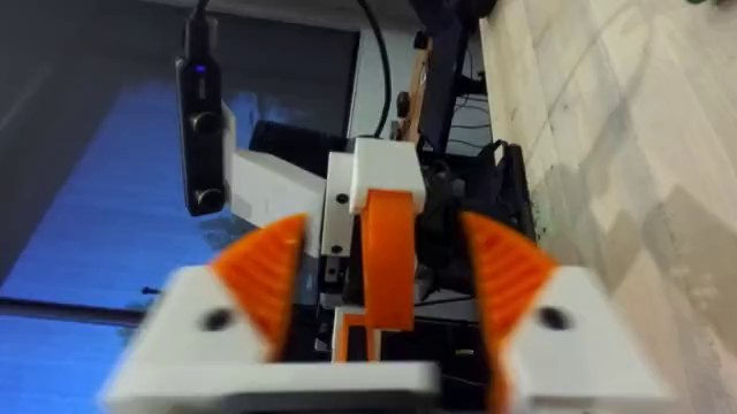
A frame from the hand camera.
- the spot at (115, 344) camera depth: 229 cm.
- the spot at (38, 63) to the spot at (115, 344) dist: 216 cm.
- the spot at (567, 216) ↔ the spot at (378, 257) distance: 24 cm.
